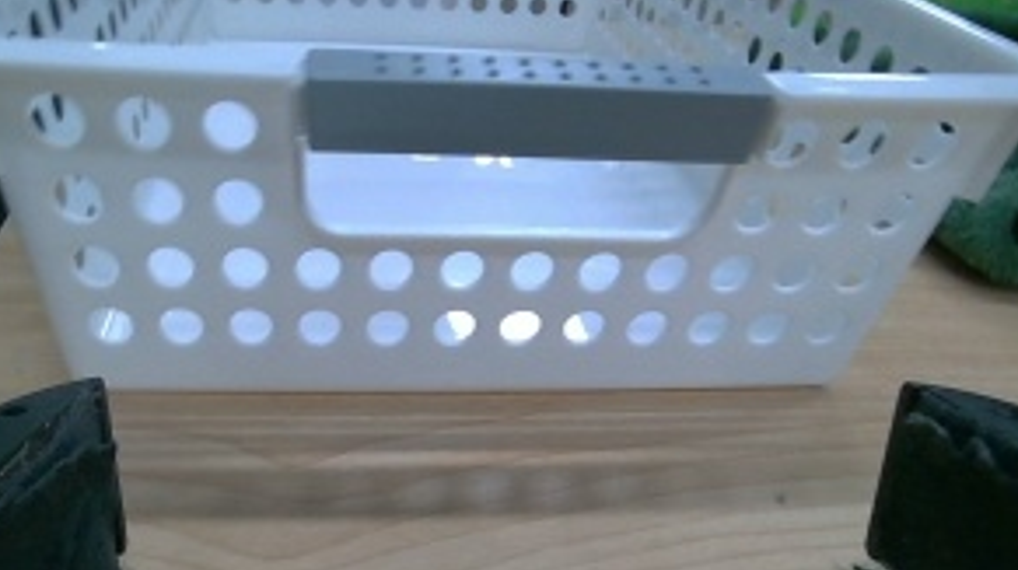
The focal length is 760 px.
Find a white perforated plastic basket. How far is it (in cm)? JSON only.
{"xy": [498, 305], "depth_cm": 16.8}
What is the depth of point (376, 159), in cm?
28.3
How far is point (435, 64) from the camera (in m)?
0.12
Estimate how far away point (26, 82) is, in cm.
12.4
